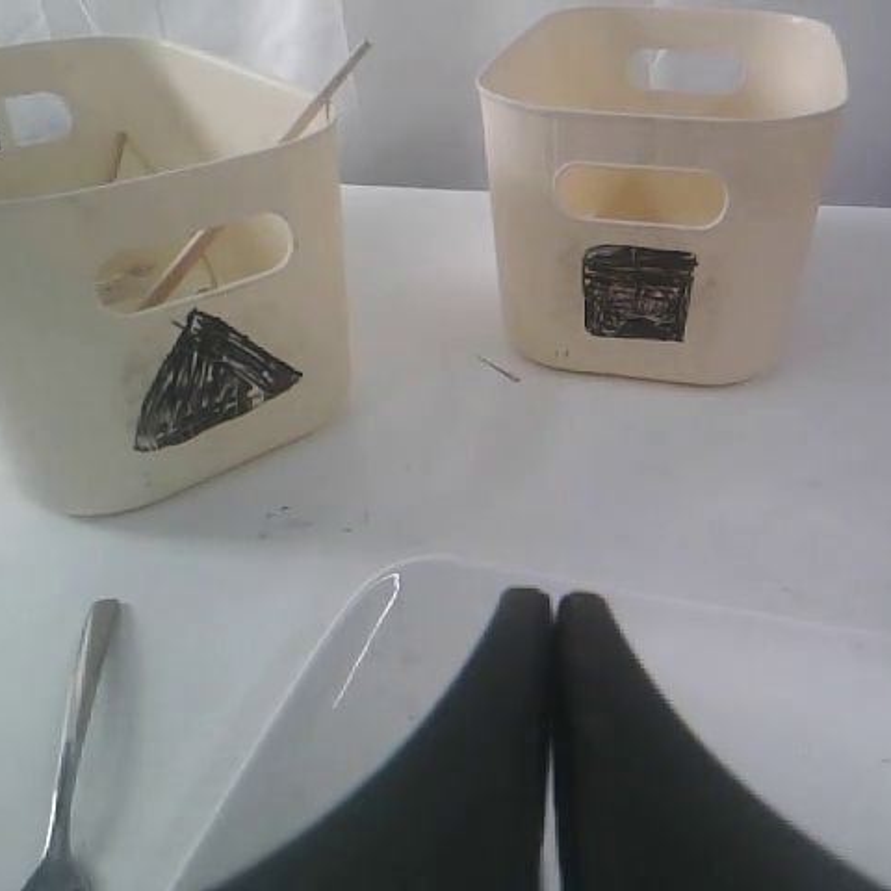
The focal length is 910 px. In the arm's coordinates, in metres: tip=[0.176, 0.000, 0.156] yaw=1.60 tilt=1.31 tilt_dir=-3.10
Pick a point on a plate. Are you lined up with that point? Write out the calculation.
Plate: at (797, 726)
Going straight down, the gripper lands: below the picture
Gap right in the picture ≈ 0.080 m
Gap up in the picture ≈ 0.117 m
Picture right, in the arm's axes = (cos(yaw), sin(yaw)) = (cos(1.60), sin(1.60)) = (-0.029, 1.000)
Picture up, in the arm's axes = (-sin(yaw), cos(yaw)) = (-1.000, -0.029)
Move = gap right · picture right + gap up · picture up = 0.080 · (-0.029, 1.000) + 0.117 · (-1.000, -0.029) = (-0.119, 0.077) m
New position = tip + move = (0.176, 0.000) + (-0.119, 0.077) = (0.057, 0.077) m
Length of the move = √((-0.119)² + 0.077²) = 0.142 m
Lined up (within 0.02 m)? 0.142 ≥ 0.02, so no
